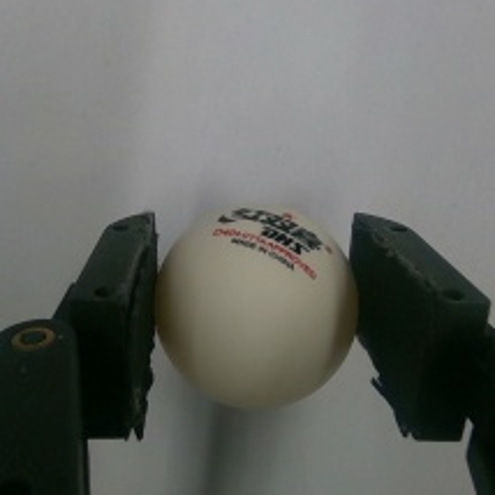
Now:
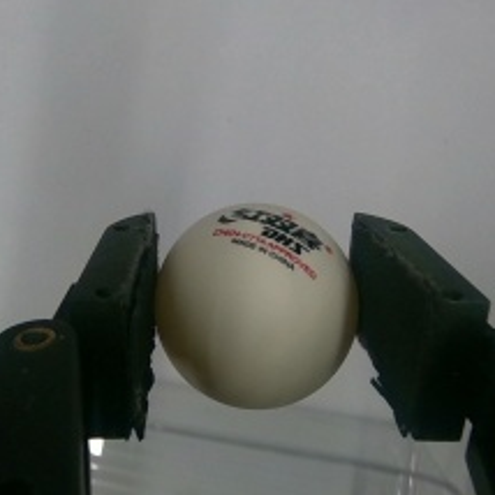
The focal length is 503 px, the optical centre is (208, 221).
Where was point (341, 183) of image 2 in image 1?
out of view
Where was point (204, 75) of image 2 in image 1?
[204, 168]
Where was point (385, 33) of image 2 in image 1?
out of view
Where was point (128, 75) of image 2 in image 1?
[20, 161]
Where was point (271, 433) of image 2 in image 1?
out of view
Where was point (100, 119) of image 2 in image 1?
out of view
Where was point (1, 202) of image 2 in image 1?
out of view
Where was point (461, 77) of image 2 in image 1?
out of view
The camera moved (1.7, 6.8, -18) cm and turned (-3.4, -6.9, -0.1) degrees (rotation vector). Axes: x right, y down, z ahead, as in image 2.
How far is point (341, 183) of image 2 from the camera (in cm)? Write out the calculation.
In image 1: out of view, so can't triangulate
Depth ~ 29.3 cm
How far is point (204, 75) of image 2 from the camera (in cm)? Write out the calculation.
In image 1: (204, 168)
Lens distortion: small
Corrected for the turn = (204, 168) rotated by (3.4, 6.9, 0.1) degrees = (265, 137)
Disparity in y = 137 - 75 = 62 px
Pixels from centre = 137 - 221 = -84 px
Depth = (focal length * move down - pixels from centre * move ahead) / disparity = (503 * 6.8 - (-84) * (-18)) / 62 = (3420.4 - 1512) / 62 = 1908.4 / 62 = 30.8 cm
